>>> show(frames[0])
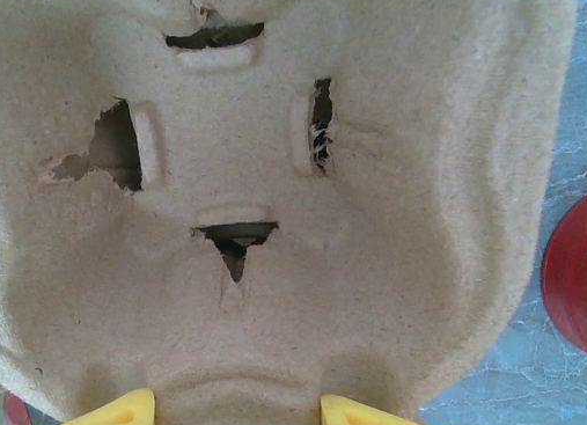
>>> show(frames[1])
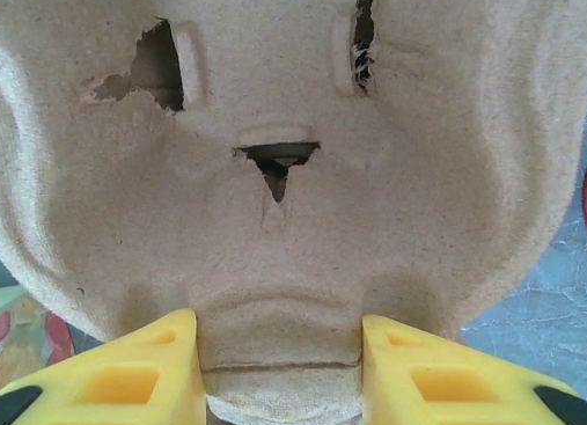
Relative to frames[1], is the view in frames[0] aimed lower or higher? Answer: higher
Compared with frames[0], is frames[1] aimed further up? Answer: no
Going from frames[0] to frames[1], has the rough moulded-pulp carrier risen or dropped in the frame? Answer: risen
